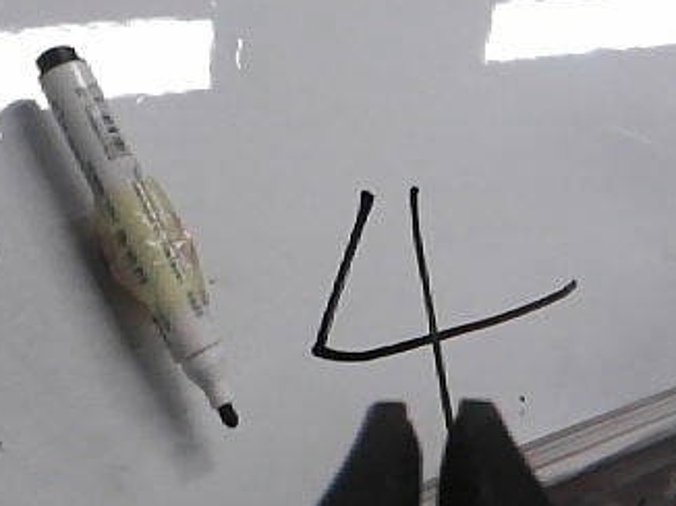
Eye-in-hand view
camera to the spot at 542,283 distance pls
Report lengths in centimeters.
44.6
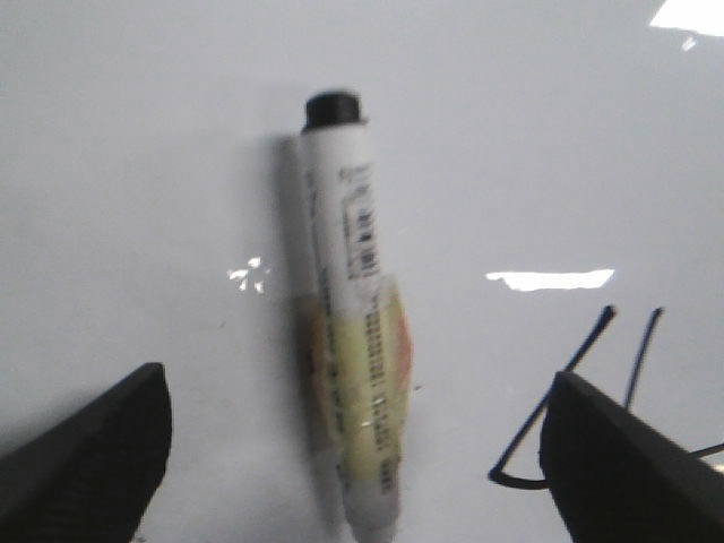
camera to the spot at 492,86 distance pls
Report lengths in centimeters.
17.7
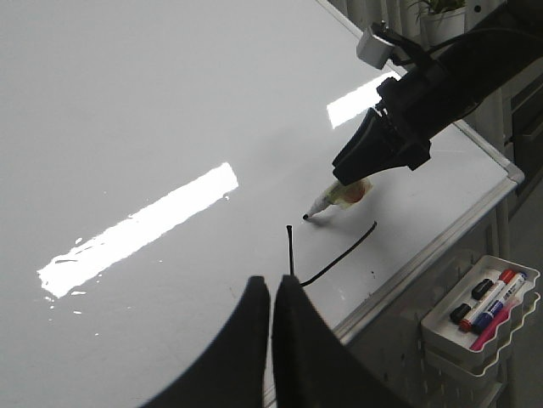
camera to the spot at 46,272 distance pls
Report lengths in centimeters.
37.4
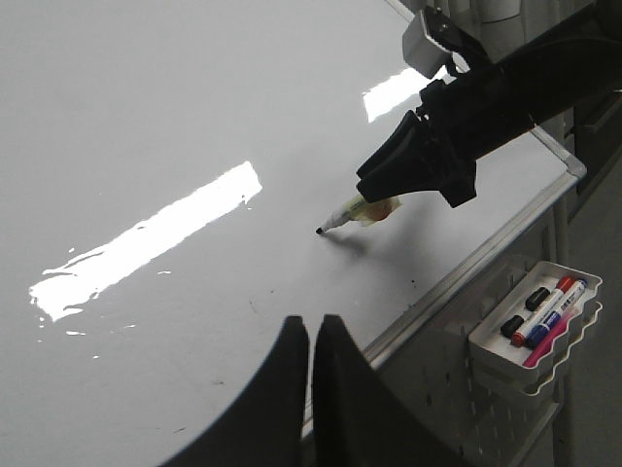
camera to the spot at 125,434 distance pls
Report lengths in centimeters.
33.8
